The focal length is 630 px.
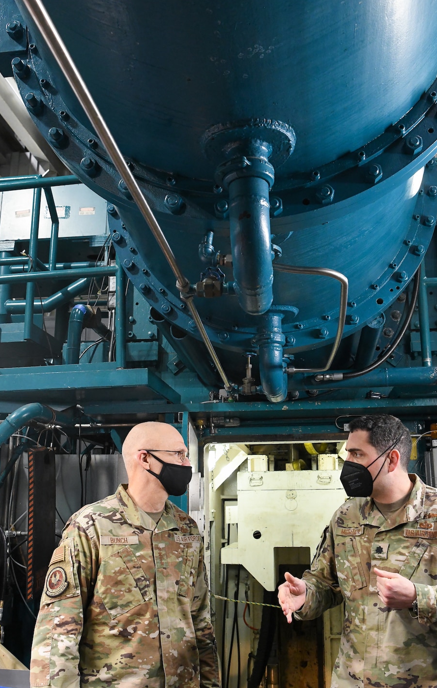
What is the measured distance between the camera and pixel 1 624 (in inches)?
188

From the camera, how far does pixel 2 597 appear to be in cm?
447

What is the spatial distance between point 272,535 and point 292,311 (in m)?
4.78

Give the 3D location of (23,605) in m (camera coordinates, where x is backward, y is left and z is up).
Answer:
(-5.11, 1.58, -2.12)

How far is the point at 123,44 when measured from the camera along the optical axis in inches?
44.6

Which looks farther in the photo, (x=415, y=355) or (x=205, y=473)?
(x=205, y=473)

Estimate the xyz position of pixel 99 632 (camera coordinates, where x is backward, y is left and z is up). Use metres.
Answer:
(-2.37, 0.44, -1.08)

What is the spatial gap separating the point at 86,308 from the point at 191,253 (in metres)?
3.16

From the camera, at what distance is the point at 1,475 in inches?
202

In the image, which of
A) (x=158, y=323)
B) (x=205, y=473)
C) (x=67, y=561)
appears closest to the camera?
(x=67, y=561)

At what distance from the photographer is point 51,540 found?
4417 millimetres

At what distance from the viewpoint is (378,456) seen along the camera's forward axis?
8.53 feet

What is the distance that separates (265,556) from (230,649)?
1328 millimetres

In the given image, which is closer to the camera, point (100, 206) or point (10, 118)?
point (100, 206)

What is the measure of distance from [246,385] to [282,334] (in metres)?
0.78

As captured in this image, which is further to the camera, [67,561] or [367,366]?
[367,366]

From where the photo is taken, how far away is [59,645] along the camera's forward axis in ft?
7.25

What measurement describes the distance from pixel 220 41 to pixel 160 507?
6.48ft

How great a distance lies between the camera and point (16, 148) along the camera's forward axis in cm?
1034

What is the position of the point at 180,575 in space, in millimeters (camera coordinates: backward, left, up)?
(-2579, 155, -940)

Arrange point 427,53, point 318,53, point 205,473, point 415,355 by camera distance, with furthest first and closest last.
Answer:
point 205,473 > point 415,355 > point 427,53 > point 318,53

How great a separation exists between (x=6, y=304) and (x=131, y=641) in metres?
3.63

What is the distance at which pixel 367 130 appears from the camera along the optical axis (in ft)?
5.18
